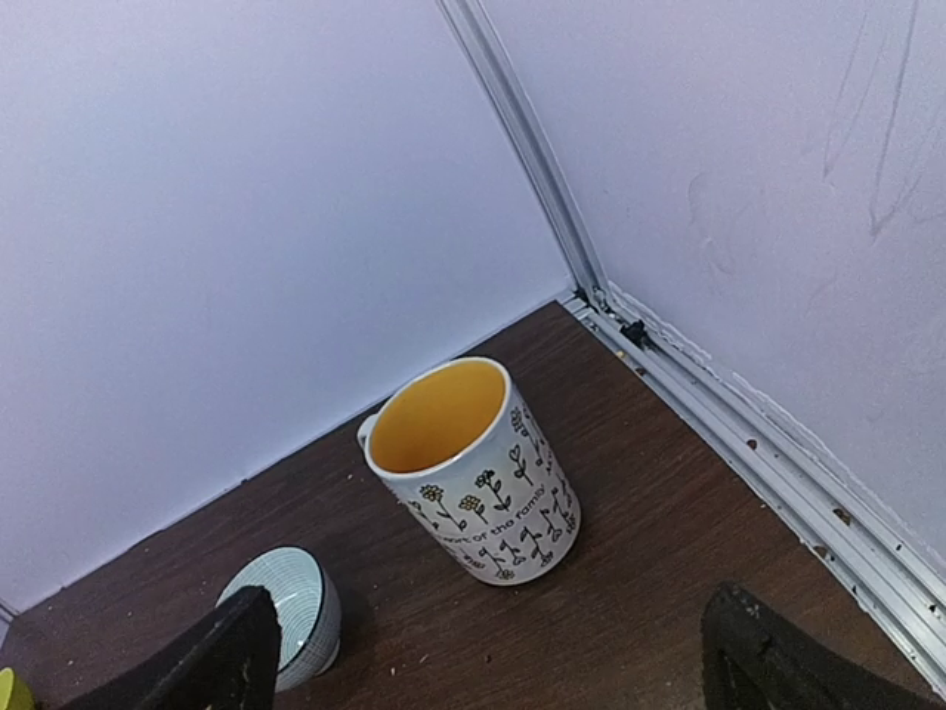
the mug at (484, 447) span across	0.079 metres
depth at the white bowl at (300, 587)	0.323 metres
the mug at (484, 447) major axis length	0.138 metres
